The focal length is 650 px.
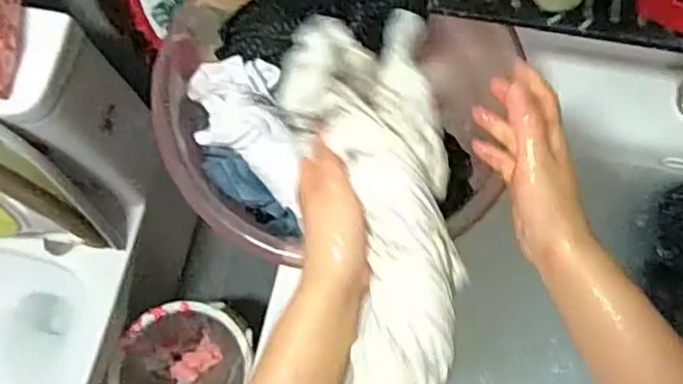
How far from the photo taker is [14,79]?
0.819 m

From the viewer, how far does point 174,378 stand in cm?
134.2

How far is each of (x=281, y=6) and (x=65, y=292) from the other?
2.800 ft

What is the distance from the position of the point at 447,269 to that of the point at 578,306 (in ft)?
0.293

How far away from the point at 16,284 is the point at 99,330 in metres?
0.229

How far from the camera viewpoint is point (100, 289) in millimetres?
1108

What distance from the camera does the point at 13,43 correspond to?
82.1 centimetres

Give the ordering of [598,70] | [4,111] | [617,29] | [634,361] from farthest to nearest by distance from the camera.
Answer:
[4,111] → [598,70] → [617,29] → [634,361]

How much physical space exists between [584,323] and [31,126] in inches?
27.83

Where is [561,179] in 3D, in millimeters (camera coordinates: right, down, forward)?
(143, -8, 416)

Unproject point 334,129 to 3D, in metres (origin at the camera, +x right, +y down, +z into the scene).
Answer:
(-0.004, -0.041, 0.436)

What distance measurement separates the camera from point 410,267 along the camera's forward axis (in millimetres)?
403

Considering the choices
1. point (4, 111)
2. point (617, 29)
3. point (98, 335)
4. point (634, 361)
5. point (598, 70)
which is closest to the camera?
point (634, 361)

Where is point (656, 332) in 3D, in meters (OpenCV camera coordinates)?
(0.195, 0.087, 0.391)

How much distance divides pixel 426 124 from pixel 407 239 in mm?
90

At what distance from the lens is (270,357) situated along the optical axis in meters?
0.410

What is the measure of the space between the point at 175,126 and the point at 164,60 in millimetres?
62

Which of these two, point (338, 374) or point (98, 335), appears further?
point (98, 335)

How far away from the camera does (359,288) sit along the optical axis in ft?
1.403

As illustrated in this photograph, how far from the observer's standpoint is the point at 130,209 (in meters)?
1.117

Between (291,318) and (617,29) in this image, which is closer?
(291,318)

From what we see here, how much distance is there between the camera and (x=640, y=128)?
2.338ft

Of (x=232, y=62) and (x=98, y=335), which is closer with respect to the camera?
(x=232, y=62)
